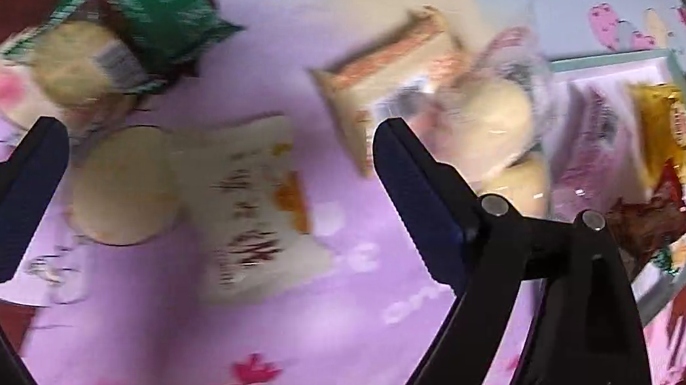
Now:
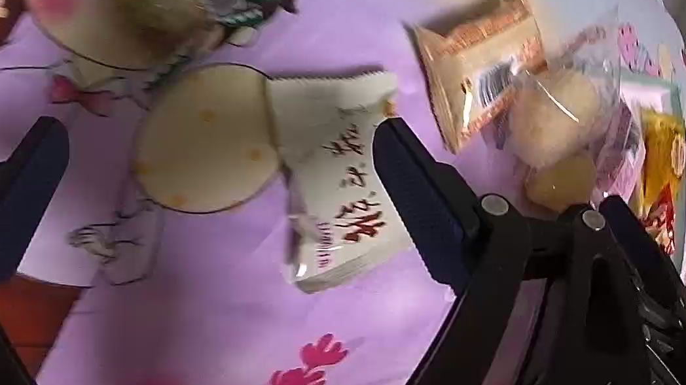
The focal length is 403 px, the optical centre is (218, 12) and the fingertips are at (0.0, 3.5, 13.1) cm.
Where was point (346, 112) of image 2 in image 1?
[237, 156]
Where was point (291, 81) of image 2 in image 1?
[188, 135]
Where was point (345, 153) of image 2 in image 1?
[233, 190]
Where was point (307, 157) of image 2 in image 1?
[201, 196]
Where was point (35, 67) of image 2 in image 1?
out of view
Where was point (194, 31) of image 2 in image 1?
[106, 102]
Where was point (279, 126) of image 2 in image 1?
[176, 173]
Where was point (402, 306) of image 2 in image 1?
[329, 328]
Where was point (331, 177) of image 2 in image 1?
[221, 211]
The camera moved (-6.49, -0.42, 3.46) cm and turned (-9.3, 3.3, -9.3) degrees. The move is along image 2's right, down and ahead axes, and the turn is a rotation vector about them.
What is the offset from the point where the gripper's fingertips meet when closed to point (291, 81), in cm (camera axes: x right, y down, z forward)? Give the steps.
Same point in image 1: (188, 135)
Lens distortion: small
Corrected for the turn = (188, 135) rotated by (9.3, -3.3, 9.3) degrees = (152, 59)
Parallax in x = 152 - 291 = -139 px
Pixels from centre = 152 - 218 = -66 px
Depth = (focal length * move right - pixels from centre * move ahead) / parallax = (403 * (-6.49) - (-66) * 3.46) / (-139) = (-2615.47 - (-228.36)) / (-139) = -2387.11 / (-139) = 17.2 cm
Right of the camera = (x - centre x) * depth / focal length = (291 - 218) * 17.2 / 403 = 3.1 cm
Down from the camera = (y - centre y) * depth / focal length = (81 - 12) * 17.2 / 403 = 2.9 cm
From the fingertips = (right, down, depth) - fingertips = (3.1, 2.9, 17.2) - (0.0, 3.5, 13.1) = (3.1, -0.6, 4.1) cm
Between the fingers? no
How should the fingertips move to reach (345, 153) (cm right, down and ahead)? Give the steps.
Same point in image 1: (233, 190)
Lens distortion: too large to triangulate
Estimated depth ≈ 14.9 cm
Right of the camera ≈ 5.1 cm
Down from the camera ≈ 5.7 cm
From the fingertips = (right, down, depth) - fingertips = (5.1, 5.7, 14.9) - (0.0, 3.5, 13.1) = (5.1, 2.2, 1.8) cm
Between the fingers? no
